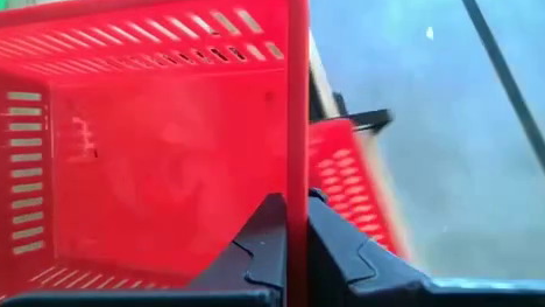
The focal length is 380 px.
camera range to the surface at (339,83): 154.8 cm
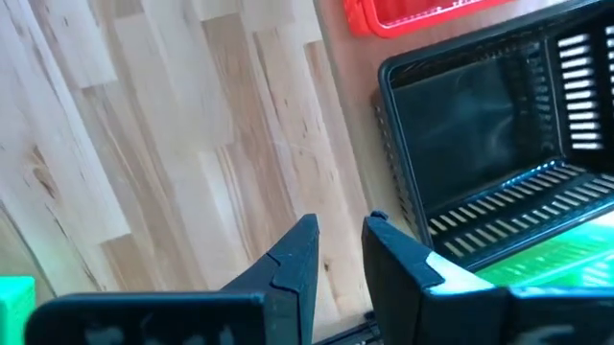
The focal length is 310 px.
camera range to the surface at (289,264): 6.8 cm
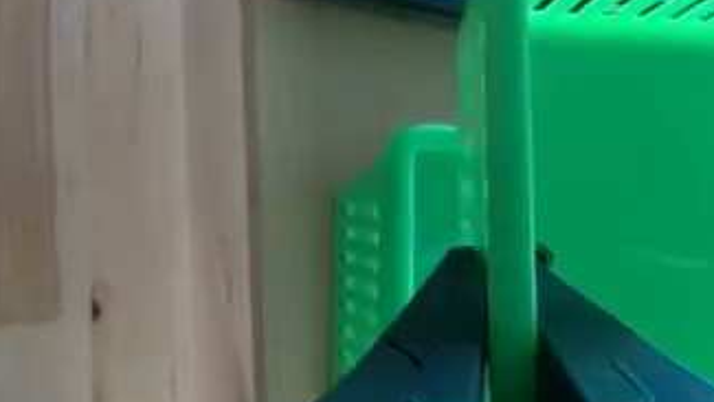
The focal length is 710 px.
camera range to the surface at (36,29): 32.7 cm
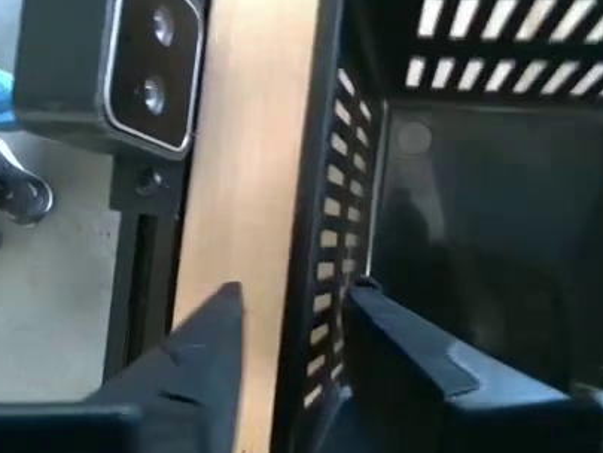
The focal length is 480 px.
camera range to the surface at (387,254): 14.5 cm
